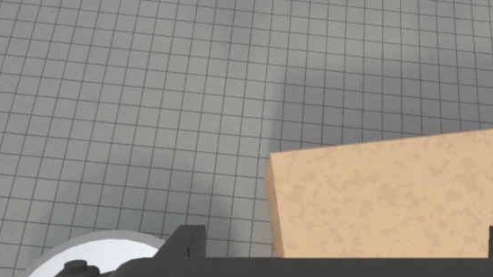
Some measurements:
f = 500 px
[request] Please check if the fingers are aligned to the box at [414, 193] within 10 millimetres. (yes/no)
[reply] no
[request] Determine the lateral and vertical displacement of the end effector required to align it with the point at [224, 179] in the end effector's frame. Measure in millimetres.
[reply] left 44 millimetres and up 1 millimetre
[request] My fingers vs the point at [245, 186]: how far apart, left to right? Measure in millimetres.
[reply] left 34 millimetres
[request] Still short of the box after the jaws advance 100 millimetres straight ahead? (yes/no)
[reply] no
